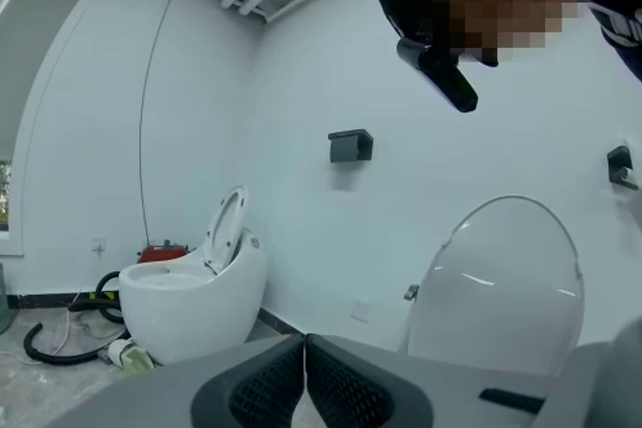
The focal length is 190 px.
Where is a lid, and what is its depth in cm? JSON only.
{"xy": [220, 221], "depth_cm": 102.9}
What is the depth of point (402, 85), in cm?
71.2
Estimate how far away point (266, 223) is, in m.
1.277
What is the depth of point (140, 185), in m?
1.098
